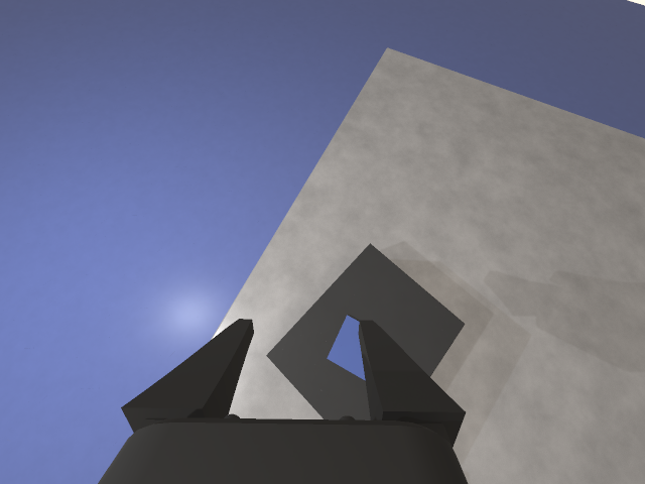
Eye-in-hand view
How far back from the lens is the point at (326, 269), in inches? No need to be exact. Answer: About 16 in from the camera.
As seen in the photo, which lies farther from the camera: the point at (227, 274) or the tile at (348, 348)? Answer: The point at (227, 274) is farther.
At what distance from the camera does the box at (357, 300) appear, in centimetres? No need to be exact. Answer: Approximately 31 cm.
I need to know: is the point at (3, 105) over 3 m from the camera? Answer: No
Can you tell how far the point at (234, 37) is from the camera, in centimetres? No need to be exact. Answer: 200 cm or so.
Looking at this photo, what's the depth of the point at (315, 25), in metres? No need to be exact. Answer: It's about 2.12 m away.
